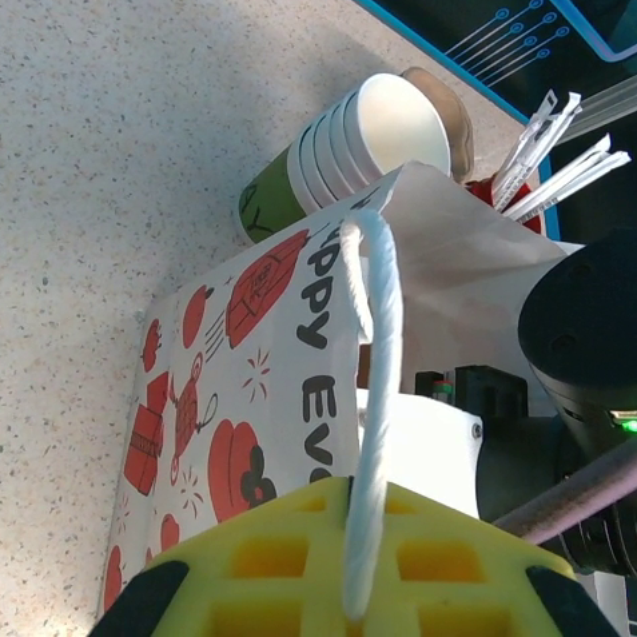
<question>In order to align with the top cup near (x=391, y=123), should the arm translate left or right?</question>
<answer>right</answer>
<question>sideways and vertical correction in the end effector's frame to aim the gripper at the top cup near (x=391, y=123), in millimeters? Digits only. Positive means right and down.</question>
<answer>(23, -28)</answer>
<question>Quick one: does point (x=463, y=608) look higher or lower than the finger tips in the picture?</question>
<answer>lower</answer>
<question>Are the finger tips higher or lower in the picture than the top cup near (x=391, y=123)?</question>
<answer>lower</answer>
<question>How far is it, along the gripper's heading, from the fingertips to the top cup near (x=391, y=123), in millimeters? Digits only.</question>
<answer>313</answer>
